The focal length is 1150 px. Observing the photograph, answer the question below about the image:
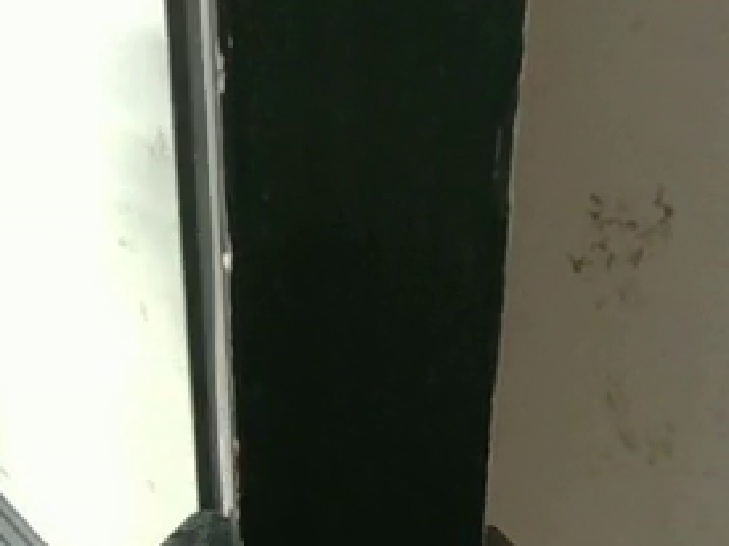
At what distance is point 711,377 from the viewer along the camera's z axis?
0.267 meters

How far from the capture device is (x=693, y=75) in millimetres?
253

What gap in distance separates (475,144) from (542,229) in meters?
0.220

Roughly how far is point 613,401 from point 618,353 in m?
0.014

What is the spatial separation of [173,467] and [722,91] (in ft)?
1.216

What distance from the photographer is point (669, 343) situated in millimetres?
275

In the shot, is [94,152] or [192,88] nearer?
[192,88]

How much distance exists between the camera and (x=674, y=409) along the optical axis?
0.279 m

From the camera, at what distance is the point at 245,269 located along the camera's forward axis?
0.288 feet

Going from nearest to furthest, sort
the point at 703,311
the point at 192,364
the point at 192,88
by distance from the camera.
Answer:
the point at 703,311, the point at 192,88, the point at 192,364

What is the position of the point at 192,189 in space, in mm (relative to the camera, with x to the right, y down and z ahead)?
(-68, -32, 460)

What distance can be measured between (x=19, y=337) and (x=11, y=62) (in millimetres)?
184

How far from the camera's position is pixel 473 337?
0.090m

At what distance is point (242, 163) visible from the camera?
0.278ft

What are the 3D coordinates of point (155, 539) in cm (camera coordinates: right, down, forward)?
(-11.1, 14.1, 59.8)

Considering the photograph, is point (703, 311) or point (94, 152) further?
point (94, 152)

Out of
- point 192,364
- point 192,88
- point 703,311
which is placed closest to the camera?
point 703,311

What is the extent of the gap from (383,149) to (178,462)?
0.480 m

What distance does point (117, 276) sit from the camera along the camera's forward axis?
1.790 feet

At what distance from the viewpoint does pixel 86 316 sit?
0.596 meters

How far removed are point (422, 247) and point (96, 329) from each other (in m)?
0.519

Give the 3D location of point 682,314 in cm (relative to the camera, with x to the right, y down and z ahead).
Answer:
(7.4, 1.0, 27.0)
